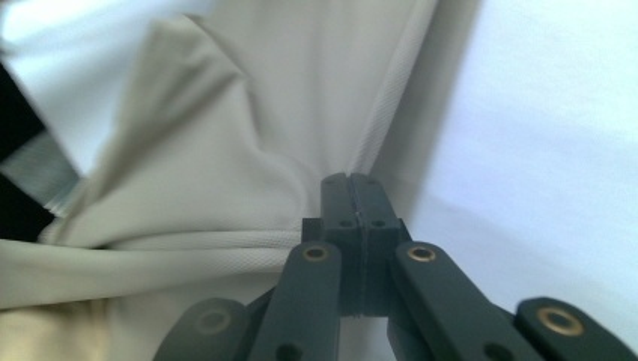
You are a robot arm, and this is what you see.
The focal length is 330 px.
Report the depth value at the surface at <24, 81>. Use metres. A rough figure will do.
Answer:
0.27 metres
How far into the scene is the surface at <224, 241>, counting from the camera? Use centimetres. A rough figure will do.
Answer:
16 centimetres
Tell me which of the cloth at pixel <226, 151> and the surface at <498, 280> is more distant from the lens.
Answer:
the cloth at pixel <226, 151>
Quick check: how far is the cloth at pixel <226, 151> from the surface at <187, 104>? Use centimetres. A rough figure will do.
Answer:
5 centimetres
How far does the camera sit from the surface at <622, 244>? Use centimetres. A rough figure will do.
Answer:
11 centimetres
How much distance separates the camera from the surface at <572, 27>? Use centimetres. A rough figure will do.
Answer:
16 centimetres
